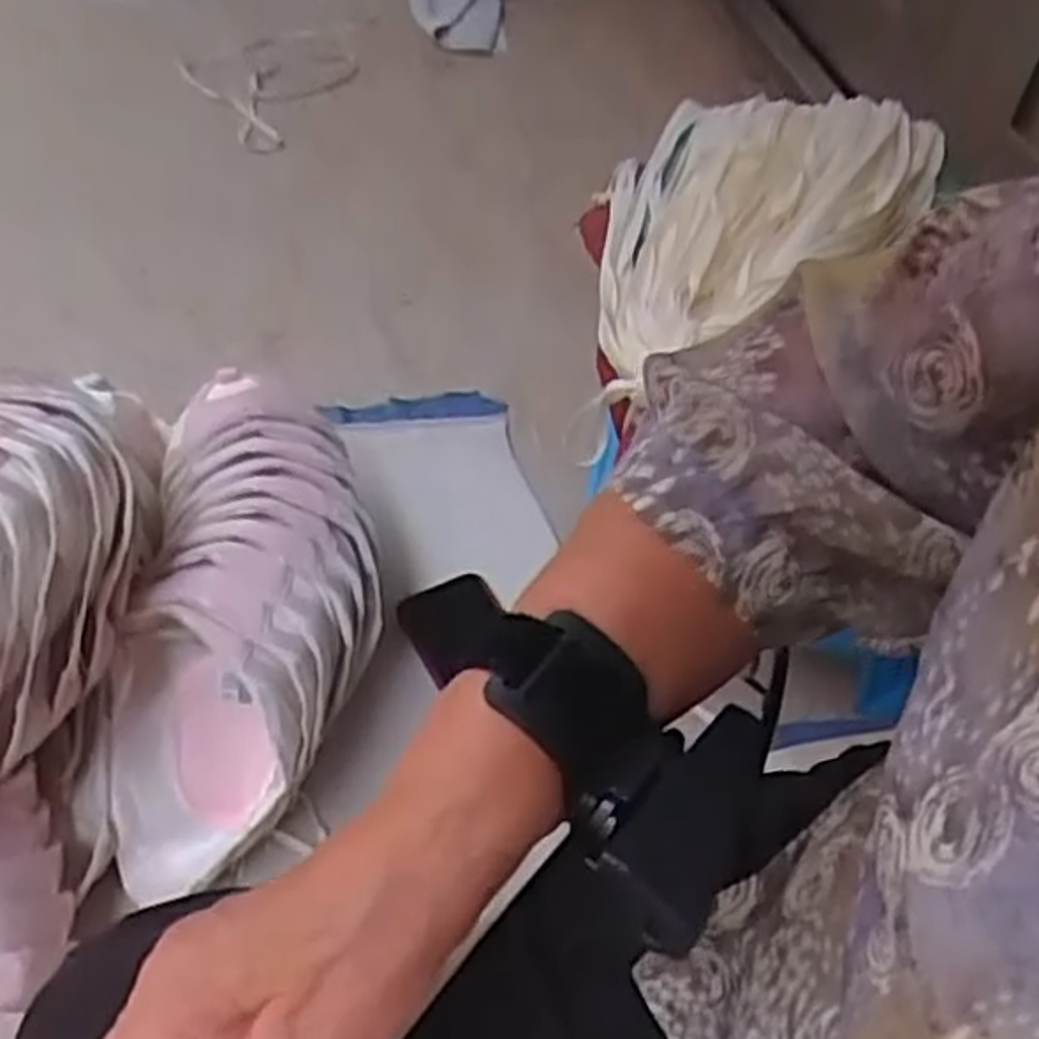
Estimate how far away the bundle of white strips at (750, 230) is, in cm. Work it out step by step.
Edge pixels: (598, 342), (943, 132)
Actual size ~ 28.6 cm
Size in the image = sqrt((943 - 598)**2 + (342 - 132)**2) = 404 px
Focal length ~ 1110 px
Distance = focal length * actual size / size in the image = 1110 * 28.6 / 404 = 78.6 cm
